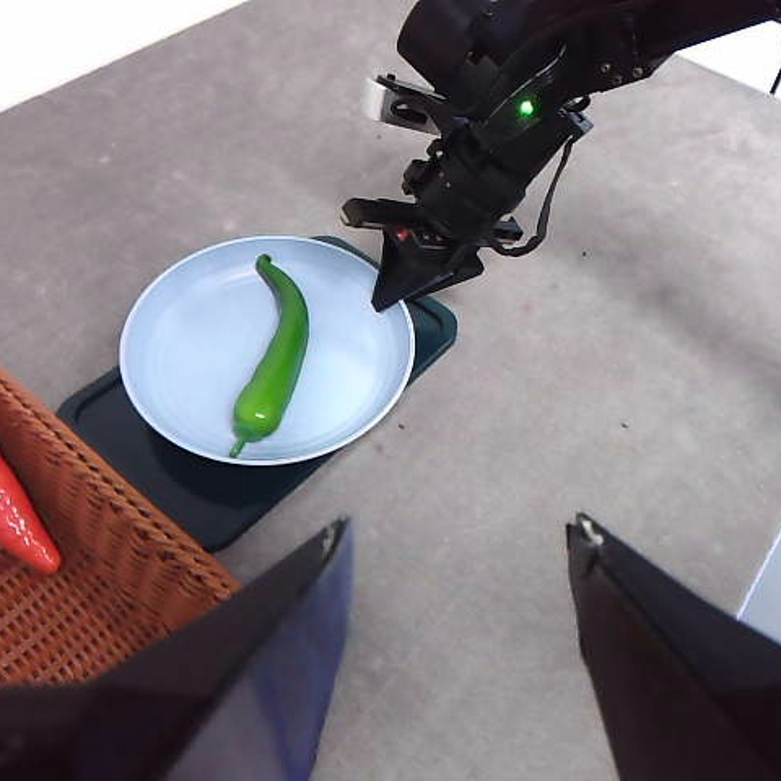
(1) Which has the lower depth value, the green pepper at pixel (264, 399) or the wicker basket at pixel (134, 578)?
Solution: wicker basket
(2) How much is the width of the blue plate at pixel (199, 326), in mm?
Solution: 205
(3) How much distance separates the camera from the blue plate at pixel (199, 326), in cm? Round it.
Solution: 57
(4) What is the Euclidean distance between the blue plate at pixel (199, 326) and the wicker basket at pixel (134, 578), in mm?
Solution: 215
